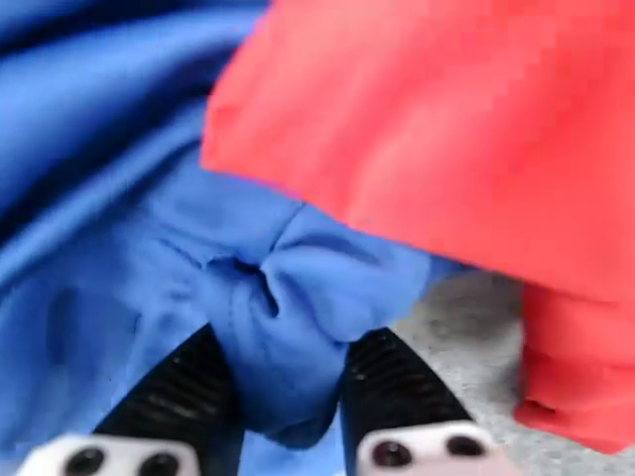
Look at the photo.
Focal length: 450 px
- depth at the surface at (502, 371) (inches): 5.5
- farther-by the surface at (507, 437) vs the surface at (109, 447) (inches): 3.2
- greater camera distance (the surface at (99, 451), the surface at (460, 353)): surface at (460, 353)
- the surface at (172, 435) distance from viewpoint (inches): 3.1
